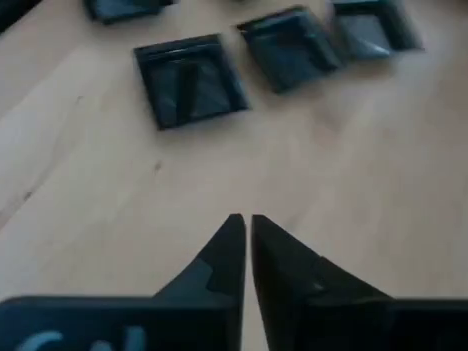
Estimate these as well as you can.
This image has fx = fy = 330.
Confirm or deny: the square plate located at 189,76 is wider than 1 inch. Yes.
